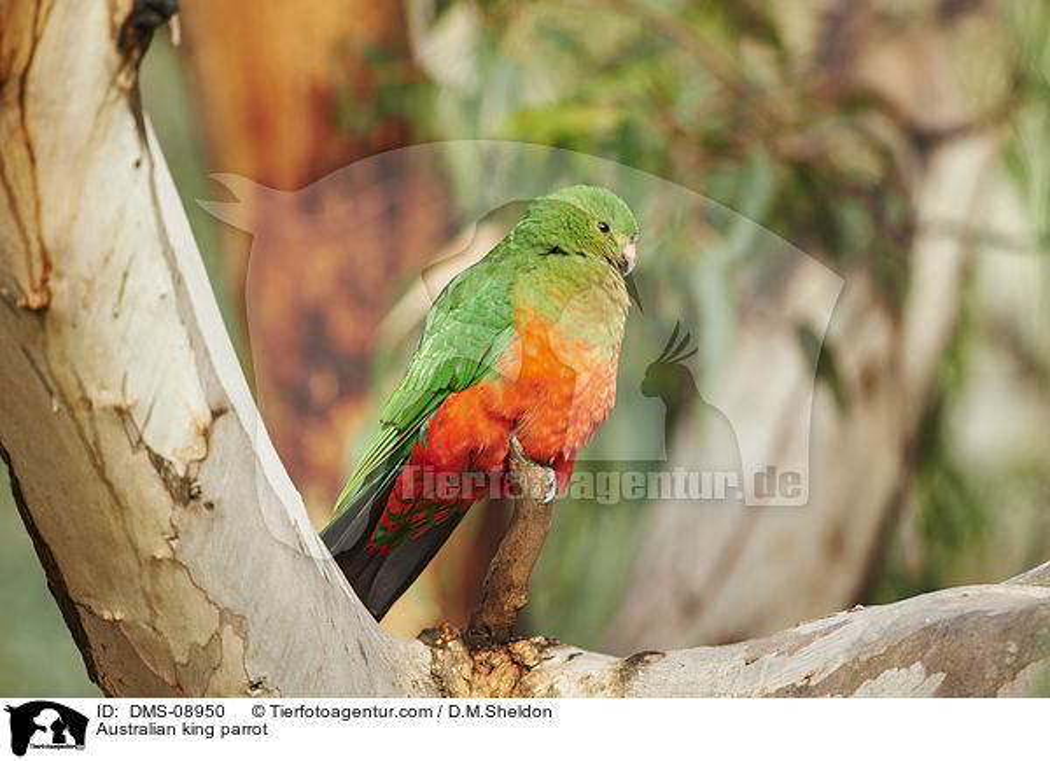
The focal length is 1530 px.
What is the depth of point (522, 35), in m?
1.20
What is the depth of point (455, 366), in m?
1.00
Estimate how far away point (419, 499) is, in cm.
101.6
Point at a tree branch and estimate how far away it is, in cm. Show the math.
Location: (513, 553)
Edge pixels: (490, 642), (536, 464)
Span in the image = sqrt((536 - 490)^2 + (642 - 464)^2) = 184 px
Real span ≈ 12.5 cm
Depth = focal length * real span / span in the image = 1530 * 12.5 / 184 = 103.9 cm
